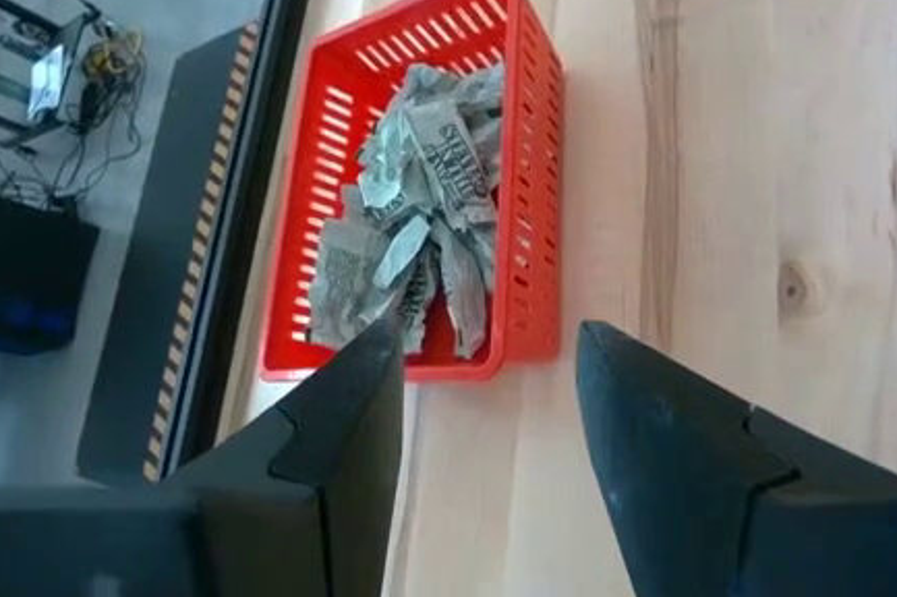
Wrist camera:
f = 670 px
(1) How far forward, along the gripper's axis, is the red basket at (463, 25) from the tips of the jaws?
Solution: 188 millimetres
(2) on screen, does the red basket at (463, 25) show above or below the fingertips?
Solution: above
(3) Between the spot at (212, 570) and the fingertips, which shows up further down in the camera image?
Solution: the spot at (212, 570)
